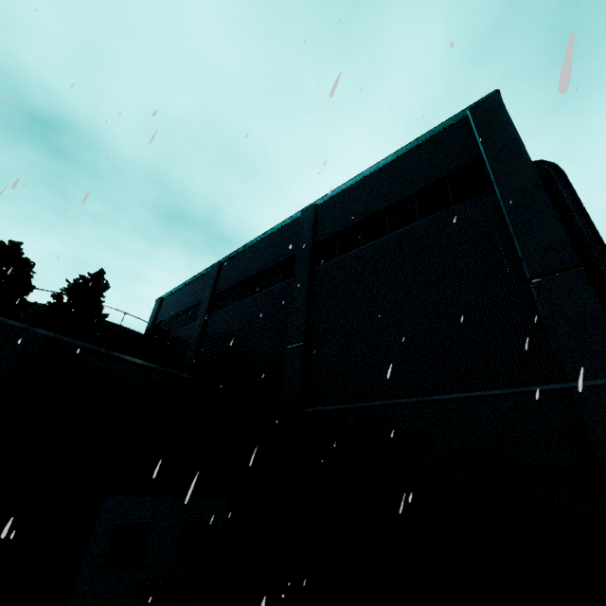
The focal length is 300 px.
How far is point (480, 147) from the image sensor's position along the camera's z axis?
9844 millimetres

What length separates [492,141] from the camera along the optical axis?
9.57m

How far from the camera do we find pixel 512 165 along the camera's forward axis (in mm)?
8742

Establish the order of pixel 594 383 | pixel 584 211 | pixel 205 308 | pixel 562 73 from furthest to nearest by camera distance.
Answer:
pixel 205 308 > pixel 584 211 > pixel 594 383 > pixel 562 73

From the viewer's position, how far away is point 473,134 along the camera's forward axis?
10.5 m

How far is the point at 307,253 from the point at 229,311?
575cm

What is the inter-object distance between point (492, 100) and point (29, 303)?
22.7 meters

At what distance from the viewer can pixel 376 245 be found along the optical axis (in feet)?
37.0

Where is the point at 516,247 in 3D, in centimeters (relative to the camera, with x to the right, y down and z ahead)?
(555, -144, 788)

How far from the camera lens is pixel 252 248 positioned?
18000mm

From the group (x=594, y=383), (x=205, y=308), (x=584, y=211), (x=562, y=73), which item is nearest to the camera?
(x=562, y=73)

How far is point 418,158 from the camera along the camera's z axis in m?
11.8

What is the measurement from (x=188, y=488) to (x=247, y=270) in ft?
39.2

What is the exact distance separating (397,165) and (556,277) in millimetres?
7858

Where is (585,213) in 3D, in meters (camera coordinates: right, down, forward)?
(10.34, -3.27, 11.09)

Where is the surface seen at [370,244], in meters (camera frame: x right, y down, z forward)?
(2.57, -2.21, 11.51)

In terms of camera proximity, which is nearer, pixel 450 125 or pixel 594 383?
pixel 594 383

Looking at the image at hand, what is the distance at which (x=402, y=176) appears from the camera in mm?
11961

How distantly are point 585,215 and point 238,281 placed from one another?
1549cm

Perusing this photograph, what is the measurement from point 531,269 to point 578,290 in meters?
1.02

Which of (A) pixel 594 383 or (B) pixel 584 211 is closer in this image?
(A) pixel 594 383

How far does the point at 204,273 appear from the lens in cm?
2117
